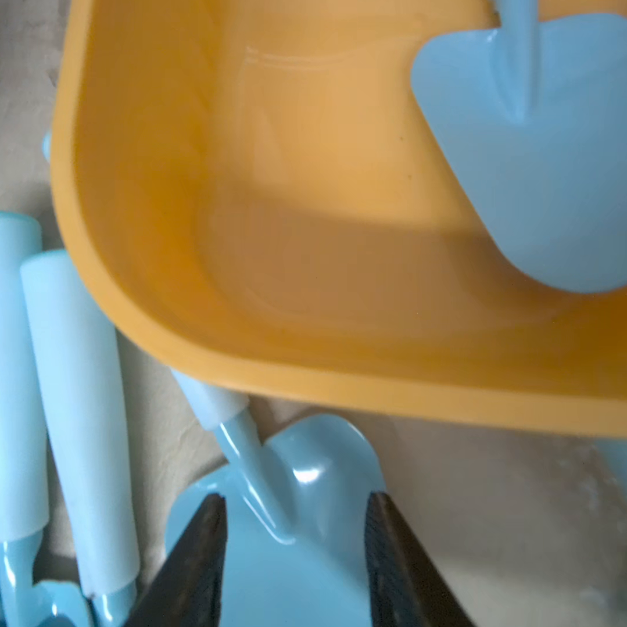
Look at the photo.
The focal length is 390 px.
The approach-axis offset between the TCP and the yellow bin at (279, 243) is 7.1 cm.
The vertical component of the yellow bin at (279, 243)'s offset from the gripper axis, in the wrist image, is 4.3 cm up.
Aiming the end effector at the pale blue shovel at (535, 96) requires, in the camera image, a move up.
